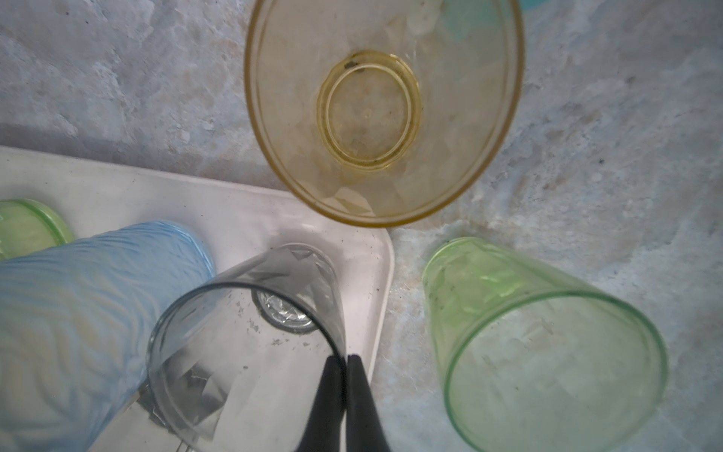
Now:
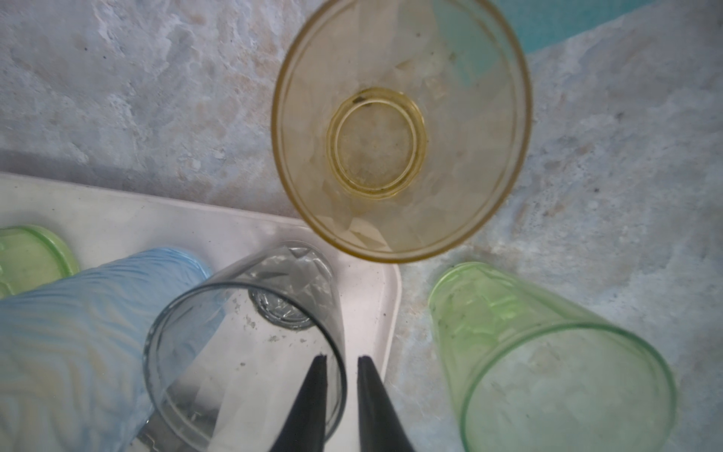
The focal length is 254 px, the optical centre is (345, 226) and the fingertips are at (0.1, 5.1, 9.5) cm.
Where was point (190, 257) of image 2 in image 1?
[183, 230]
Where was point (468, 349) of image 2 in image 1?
[455, 320]
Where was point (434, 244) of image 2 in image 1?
[421, 207]
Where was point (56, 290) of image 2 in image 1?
[45, 257]
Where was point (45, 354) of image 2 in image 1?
[32, 317]
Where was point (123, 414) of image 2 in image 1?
[113, 377]
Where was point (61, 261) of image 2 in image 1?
[57, 234]
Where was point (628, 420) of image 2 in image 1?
[622, 395]
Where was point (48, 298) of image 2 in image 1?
[37, 264]
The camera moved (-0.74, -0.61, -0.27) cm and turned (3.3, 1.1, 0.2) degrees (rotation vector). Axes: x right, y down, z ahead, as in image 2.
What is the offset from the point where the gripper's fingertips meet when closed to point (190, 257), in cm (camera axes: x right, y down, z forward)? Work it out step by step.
In image 1: (183, 230)
Lens distortion: small
Without the rotation = (183, 230) rotated by (-3.3, -1.1, -0.2) degrees = (176, 245)
Shift in x = 176 - 190 = -14 px
Pixels from centre = 176 - 345 = -169 px
Depth = (focal length * move right - pixels from centre * move ahead) / shift = (254 * (-0.74) - (-169) * (-0.27)) / (-14) = (-187.96 - 45.63) / (-14) = -233.59 / (-14) = 16.7 cm
Right of the camera = (x - centre x) * depth / focal length = (190 - 345) * 16.7 / 254 = -10.2 cm
Down from the camera = (y - centre y) * depth / focal length = (257 - 226) * 16.7 / 254 = 2.0 cm
From the fingertips = (right, down, depth) - fingertips = (-10.2, 2.0, 16.7) - (0.1, 5.1, 9.5) = (-10.3, -3.1, 7.2) cm
Would the fingertips close on that exact spot? no
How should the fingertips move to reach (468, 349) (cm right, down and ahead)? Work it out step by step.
In image 1: (455, 320)
Lens distortion: small
Without the rotation = (455, 320) rotated by (-3.3, -1.1, -0.2) degrees = (452, 336)
Shift in x = 452 - 468 = -16 px
Pixels from centre = 452 - 345 = 107 px
Depth = (focal length * move right - pixels from centre * move ahead) / shift = (254 * (-0.74) - 107 * (-0.27)) / (-16) = (-187.96 - (-28.89)) / (-16) = -159.07 / (-16) = 9.9 cm
Right of the camera ~ 4.8 cm
Down from the camera ~ 4.5 cm
From the fingertips = (right, down, depth) - fingertips = (4.8, 4.5, 9.9) - (0.1, 5.1, 9.5) = (4.7, -0.6, 0.4) cm
Would the fingertips close on that exact spot? maybe
